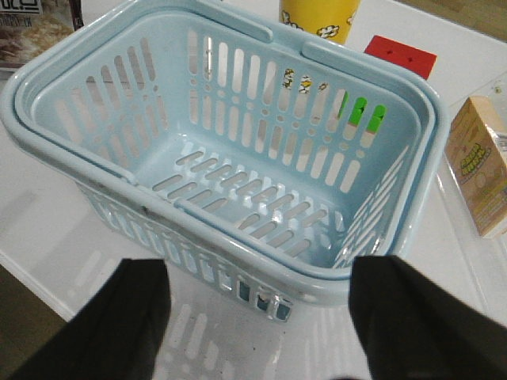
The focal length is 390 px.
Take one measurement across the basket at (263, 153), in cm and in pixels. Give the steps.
Actual span ~ 30.9 cm
Edges: (15, 74), (414, 222)
Span in pixels = sqrt((414 - 15)**2 + (222 - 74)**2) = 426 px
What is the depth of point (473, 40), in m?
0.711
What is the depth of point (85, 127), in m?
0.374
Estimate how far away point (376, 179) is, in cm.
39.3
